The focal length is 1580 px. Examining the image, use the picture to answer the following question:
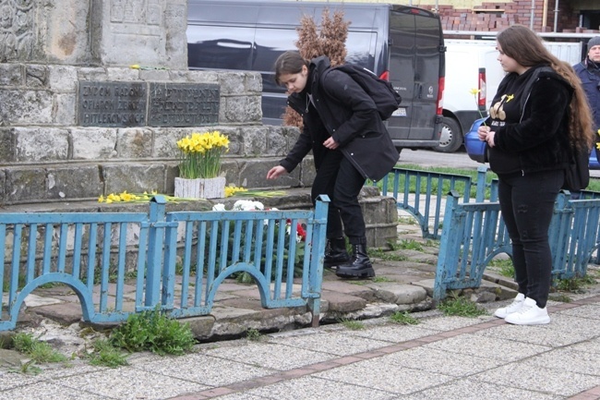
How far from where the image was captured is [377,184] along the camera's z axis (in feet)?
48.3

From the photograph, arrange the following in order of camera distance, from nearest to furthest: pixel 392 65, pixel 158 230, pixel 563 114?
pixel 158 230, pixel 563 114, pixel 392 65

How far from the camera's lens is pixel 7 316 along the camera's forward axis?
7425mm

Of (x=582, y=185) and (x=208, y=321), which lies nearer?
(x=208, y=321)

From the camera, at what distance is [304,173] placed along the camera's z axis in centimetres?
1230

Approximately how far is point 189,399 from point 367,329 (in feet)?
8.11

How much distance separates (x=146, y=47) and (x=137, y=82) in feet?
1.85

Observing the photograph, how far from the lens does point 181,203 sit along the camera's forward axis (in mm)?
10519

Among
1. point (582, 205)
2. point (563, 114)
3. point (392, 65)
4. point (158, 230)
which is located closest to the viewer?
point (158, 230)

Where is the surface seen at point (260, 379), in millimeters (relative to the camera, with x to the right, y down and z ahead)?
(-175, 799, 7070)

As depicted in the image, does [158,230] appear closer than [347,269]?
Yes

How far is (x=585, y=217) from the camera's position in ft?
36.7

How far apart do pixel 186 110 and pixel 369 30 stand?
1176 cm

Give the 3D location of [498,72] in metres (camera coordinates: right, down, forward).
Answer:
(3.71, -2.39, 29.66)

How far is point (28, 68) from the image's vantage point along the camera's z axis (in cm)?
1020

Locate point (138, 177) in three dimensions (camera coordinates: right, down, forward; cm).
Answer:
(-109, -15, 1066)

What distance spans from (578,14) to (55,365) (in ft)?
101

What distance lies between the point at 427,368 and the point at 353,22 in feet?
52.1

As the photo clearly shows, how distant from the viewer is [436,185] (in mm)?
18889

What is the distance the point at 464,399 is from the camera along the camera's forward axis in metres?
6.79

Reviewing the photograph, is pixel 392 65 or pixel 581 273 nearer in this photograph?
pixel 581 273

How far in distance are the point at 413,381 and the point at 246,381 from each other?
0.77 metres

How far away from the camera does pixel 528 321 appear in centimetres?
919
